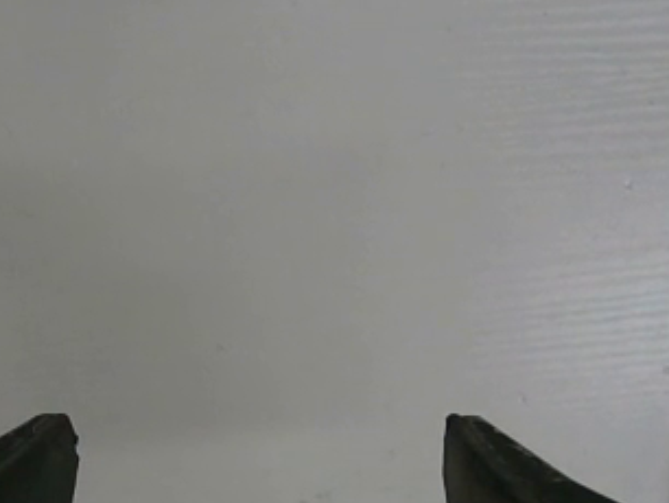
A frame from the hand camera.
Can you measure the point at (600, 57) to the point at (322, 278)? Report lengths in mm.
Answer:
107 millimetres
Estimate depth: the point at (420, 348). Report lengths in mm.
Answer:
294 millimetres
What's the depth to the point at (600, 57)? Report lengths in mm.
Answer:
259 millimetres
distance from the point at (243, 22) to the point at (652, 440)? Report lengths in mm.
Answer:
198 millimetres
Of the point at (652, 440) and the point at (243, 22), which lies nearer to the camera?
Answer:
the point at (243, 22)
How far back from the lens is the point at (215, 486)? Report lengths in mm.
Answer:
319 millimetres
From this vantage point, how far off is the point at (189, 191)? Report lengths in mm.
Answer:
278 millimetres
